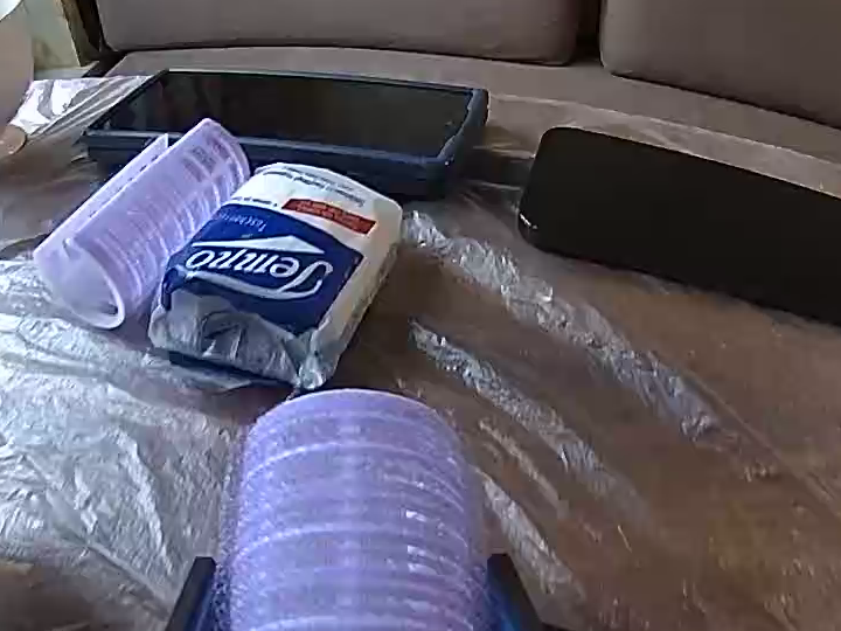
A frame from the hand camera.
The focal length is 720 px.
Input: To reach the blue-and-white tissue pack, which way would the black phone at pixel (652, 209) need to slide across the image, right or left?
Output: left
Input: Is the 30 mm finger gap too small to fit the blue-and-white tissue pack? Reply YES or NO.
Output: YES
